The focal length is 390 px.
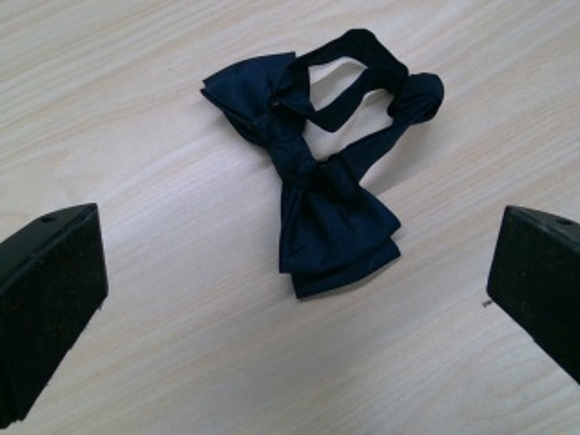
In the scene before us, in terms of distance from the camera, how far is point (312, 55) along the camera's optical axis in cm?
17.6

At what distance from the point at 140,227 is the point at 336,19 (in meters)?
0.144

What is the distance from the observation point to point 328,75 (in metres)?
0.196

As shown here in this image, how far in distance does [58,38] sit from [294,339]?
20.3 centimetres

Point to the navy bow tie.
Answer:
(321, 173)

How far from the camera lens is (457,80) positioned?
0.192m

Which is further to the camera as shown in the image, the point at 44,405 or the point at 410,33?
the point at 410,33

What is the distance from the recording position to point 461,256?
6.72 inches

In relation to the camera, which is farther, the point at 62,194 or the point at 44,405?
the point at 62,194

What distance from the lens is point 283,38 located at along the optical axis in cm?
20.3

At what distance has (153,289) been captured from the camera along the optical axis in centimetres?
17.3

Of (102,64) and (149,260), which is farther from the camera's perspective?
(102,64)

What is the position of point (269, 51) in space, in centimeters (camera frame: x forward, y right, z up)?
(20.1, -1.1, 8.5)

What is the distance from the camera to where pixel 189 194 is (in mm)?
183

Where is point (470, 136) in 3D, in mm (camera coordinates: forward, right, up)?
(184, 83, 37)

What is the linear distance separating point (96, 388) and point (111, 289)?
42mm

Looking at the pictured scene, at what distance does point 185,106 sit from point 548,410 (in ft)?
0.668

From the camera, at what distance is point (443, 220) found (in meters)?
0.175
